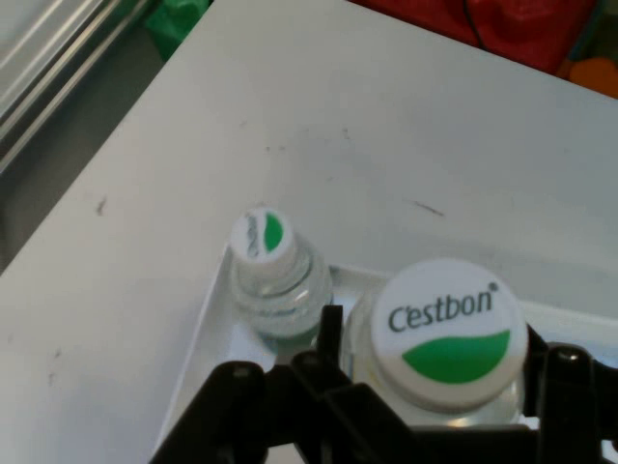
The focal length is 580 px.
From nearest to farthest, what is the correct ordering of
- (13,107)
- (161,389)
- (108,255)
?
(161,389), (108,255), (13,107)

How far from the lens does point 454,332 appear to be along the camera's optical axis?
14.4cm

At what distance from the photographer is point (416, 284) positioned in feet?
0.502

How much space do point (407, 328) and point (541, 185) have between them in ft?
1.254

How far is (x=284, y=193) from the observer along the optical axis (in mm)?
509

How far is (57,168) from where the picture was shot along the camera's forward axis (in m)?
0.611

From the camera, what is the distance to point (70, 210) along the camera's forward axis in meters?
0.527

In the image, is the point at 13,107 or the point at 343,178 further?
the point at 13,107

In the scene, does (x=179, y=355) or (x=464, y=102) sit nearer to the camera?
(x=179, y=355)

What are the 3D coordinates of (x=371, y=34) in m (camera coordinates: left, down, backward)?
(-0.060, -0.192, -0.572)

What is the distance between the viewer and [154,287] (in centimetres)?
48.6

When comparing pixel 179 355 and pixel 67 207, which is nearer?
pixel 179 355

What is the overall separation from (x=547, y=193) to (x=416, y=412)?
15.19 inches

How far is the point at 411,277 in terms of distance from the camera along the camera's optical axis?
0.506ft

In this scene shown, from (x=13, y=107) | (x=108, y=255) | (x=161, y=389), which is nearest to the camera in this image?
(x=161, y=389)

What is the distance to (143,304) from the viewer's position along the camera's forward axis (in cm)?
48.1

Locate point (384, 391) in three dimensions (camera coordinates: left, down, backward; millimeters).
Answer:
(-19, 40, -146)

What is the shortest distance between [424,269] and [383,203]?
1.123 feet

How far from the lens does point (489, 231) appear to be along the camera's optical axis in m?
0.473

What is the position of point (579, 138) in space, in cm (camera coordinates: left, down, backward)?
(-22.8, -7.8, -49.8)

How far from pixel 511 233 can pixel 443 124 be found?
11.7cm

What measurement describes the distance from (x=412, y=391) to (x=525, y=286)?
1.131ft

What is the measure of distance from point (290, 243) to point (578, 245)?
0.285m
